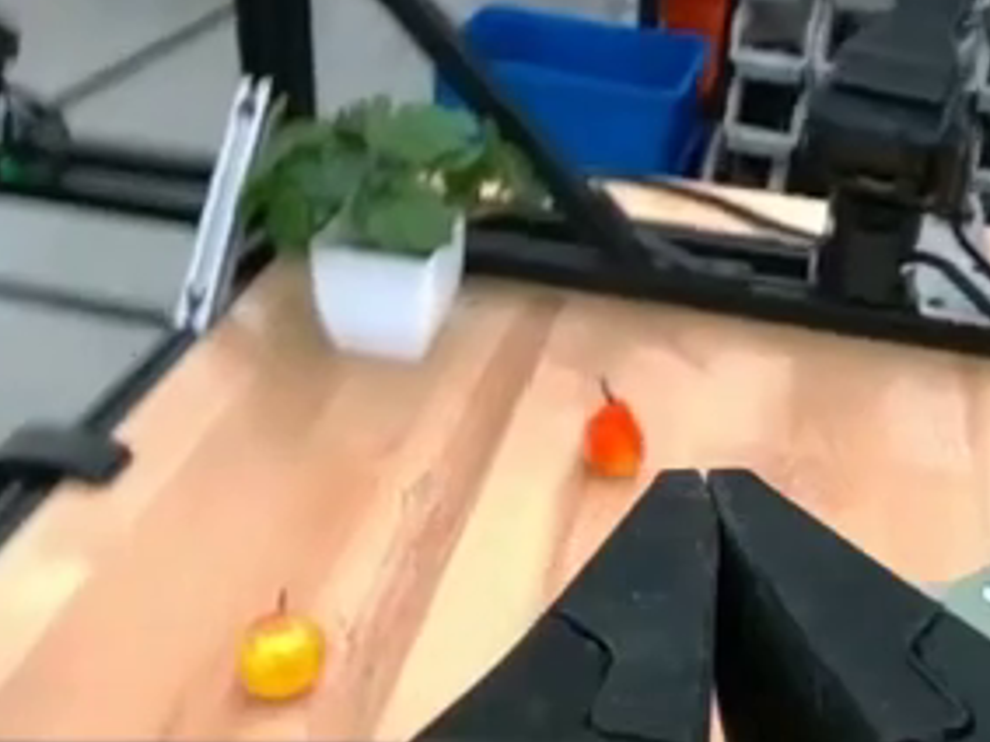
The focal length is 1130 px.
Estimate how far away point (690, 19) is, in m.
2.72
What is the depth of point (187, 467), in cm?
53.0
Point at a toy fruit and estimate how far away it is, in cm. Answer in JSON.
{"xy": [285, 645], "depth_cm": 41.2}
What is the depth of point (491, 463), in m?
0.55
